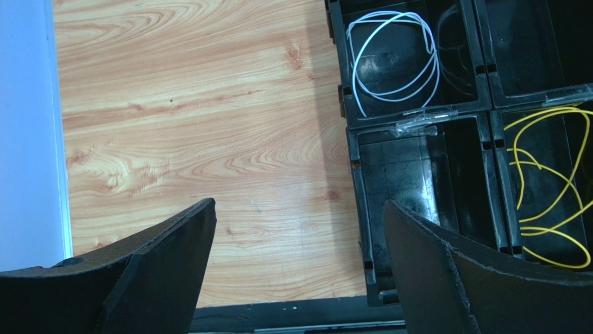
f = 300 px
Query: Identify the one closer to the camera: the point at 556,108 or the point at 331,206.
Result: The point at 556,108
Query: Compare the point at 484,204 with the point at 559,218: which one is closer to the camera?
Result: The point at 484,204
Query: the point at 449,195 vs the point at 115,56, which is further away
Result: The point at 115,56
Query: Let me know the depth of the point at 316,246.
Result: Around 34.8 cm
Query: Estimate, in the real 3D scene, the distance from the point at 484,204 to the point at 316,246.
Result: Around 17.7 cm
